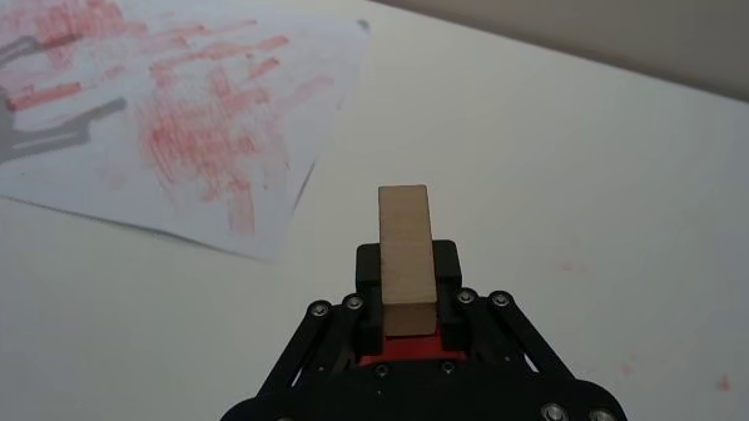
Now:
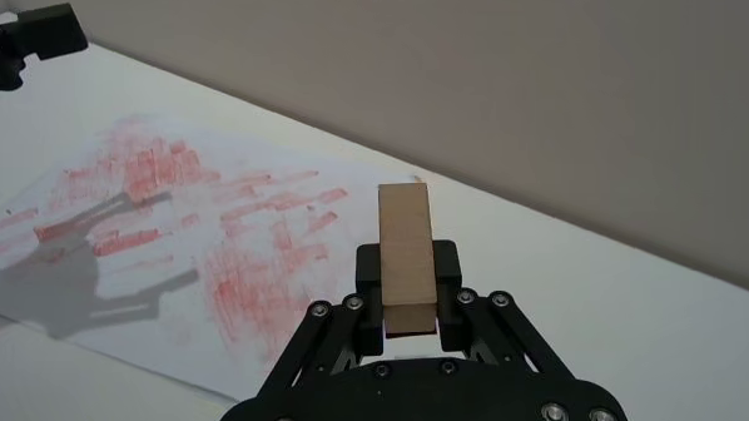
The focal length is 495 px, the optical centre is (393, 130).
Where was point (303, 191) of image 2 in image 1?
[240, 40]
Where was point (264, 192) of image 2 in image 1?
[198, 42]
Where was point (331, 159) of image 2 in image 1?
[269, 9]
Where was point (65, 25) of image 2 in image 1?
out of view
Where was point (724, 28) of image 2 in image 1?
out of view
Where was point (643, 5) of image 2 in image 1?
out of view
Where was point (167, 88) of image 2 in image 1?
out of view
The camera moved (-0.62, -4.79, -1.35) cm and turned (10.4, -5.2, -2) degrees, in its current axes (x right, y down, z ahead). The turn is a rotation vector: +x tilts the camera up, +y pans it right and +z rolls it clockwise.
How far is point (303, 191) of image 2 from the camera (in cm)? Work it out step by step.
Same point in image 1: (240, 40)
Lens distortion: small
Corrected for the turn = (240, 40) rotated by (-10.4, 5.2, 2) degrees = (292, 128)
Disparity in y = 128 - 191 = -63 px
Pixels from centre = 128 - 130 = -2 px
Depth = (focal length * move down - pixels from centre * move ahead) / disparity = (495 * (-4.79) - (-2) * (-1.35)) / (-63) = (-2371.05 - 2.7) / (-63) = -2373.75 / (-63) = 37.7 cm
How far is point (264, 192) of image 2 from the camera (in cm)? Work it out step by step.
Same point in image 1: (198, 42)
Lens distortion: small
Corrected for the turn = (198, 42) rotated by (-10.4, 5.2, 2) degrees = (252, 128)
Disparity in y = 128 - 192 = -64 px
Pixels from centre = 128 - 130 = -2 px
Depth = (focal length * move down - pixels from centre * move ahead) / disparity = (495 * (-4.79) - (-2) * (-1.35)) / (-64) = (-2371.05 - 2.7) / (-64) = -2373.75 / (-64) = 37.1 cm
